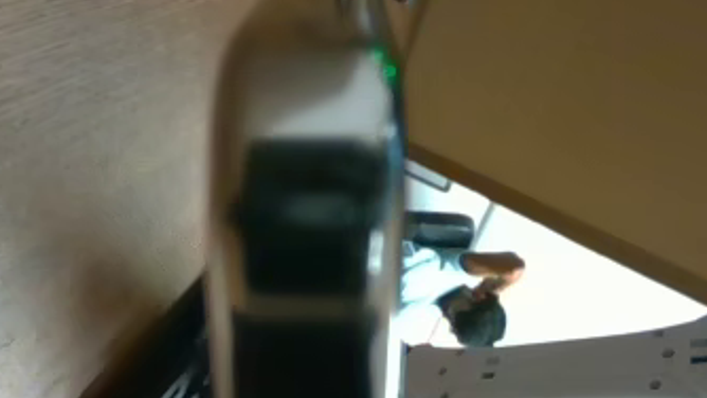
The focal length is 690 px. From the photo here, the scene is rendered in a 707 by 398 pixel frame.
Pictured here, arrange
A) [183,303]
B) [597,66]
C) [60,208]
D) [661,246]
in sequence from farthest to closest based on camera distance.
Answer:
[661,246], [597,66], [183,303], [60,208]

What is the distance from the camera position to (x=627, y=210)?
0.86 metres

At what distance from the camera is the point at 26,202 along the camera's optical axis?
0.24 metres

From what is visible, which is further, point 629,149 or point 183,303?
point 629,149

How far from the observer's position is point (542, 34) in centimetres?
81.4

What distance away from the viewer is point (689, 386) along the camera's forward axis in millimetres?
302

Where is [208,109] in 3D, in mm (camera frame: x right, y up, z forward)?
(-74, 46, 355)

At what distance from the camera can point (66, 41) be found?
0.753 feet

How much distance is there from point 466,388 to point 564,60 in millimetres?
547

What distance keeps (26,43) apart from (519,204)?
0.76 m

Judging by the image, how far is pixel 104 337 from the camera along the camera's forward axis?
0.35m

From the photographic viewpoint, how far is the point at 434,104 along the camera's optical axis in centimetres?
89.7

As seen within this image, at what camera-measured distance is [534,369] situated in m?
0.36

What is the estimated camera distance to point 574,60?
811 mm

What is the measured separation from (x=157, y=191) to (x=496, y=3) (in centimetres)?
59.3

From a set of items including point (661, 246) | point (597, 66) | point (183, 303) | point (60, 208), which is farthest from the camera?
point (661, 246)

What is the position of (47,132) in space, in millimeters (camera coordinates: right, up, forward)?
(-106, 23, 238)

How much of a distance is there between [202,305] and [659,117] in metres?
0.59

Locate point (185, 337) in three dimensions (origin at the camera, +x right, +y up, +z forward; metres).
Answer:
(-0.109, -0.090, 0.437)

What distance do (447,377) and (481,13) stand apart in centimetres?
55.6

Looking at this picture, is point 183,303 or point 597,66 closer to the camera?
point 183,303

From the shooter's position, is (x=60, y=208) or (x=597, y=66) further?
(x=597, y=66)

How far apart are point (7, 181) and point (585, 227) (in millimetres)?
775
